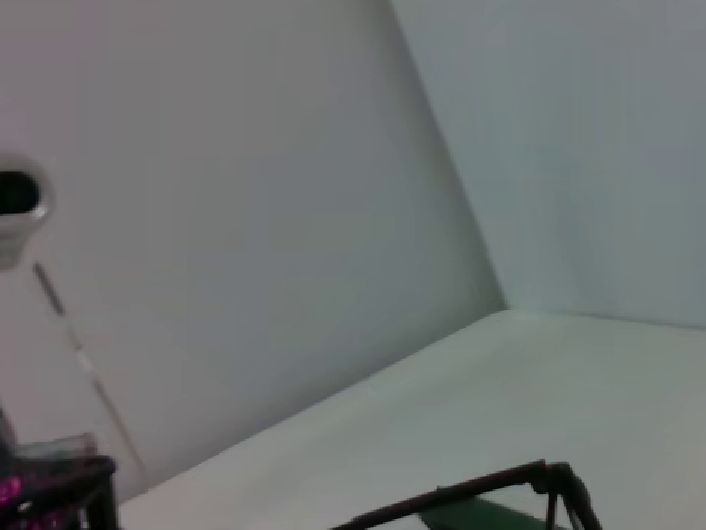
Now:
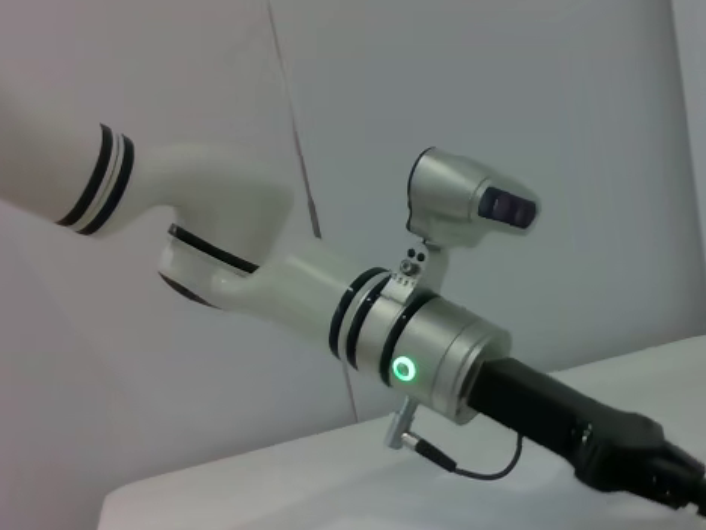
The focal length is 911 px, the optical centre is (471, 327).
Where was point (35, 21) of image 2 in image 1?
out of view
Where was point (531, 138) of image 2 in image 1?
[285, 151]
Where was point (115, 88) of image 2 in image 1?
out of view
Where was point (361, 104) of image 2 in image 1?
[80, 155]
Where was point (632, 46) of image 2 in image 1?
[370, 34]
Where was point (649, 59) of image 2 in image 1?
[391, 44]
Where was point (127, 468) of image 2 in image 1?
out of view
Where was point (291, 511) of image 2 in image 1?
out of view
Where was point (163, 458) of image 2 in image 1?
out of view
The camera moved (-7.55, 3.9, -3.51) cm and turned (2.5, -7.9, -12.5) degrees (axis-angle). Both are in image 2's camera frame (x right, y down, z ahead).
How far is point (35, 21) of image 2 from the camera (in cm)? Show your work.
Same point in image 1: out of view, so can't triangulate
Depth ≈ 68.9 cm
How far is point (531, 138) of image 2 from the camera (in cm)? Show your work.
Same point in image 1: (285, 151)
Lens distortion: small
With the camera's turn undone = (285, 151) rotated by (-2.5, 7.9, 12.5) degrees = (450, 172)
Shift in x = 450 - 531 = -81 px
Pixels from centre = 450 - 471 = -21 px
Depth = (focal length × move right - pixels from centre × move ahead) / shift = (911 × (-7.55) - (-21) × (-3.51)) / (-81) = (-6878.05 - 73.71) / (-81) = -6951.76 / (-81) = 85.8 cm
